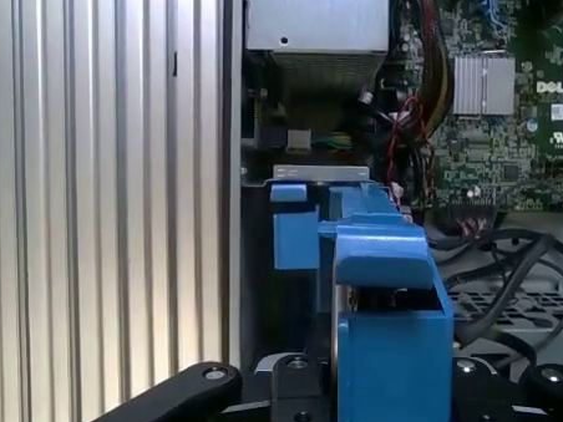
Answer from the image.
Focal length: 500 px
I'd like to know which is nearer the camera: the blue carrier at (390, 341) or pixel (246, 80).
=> the blue carrier at (390, 341)
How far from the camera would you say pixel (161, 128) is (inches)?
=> 15.2 inches
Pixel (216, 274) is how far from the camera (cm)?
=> 39.3 centimetres
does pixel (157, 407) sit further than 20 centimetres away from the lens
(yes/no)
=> no
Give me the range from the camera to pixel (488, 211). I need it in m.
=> 0.351 metres
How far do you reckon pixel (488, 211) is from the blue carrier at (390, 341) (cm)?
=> 28.6 centimetres
